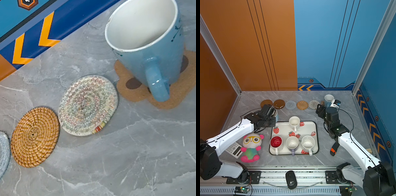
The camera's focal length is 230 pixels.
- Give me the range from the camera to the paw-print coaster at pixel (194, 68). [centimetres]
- 34.4 centimetres
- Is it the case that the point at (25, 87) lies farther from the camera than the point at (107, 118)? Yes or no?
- yes
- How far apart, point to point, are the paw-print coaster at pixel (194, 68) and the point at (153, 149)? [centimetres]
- 11.7 centimetres
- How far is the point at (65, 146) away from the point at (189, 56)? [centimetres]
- 22.2 centimetres
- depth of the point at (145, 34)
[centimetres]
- 32.3 centimetres
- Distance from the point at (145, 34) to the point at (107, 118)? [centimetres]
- 12.5 centimetres
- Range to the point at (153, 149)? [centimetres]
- 32.1 centimetres
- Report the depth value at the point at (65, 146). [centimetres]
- 37.4 centimetres
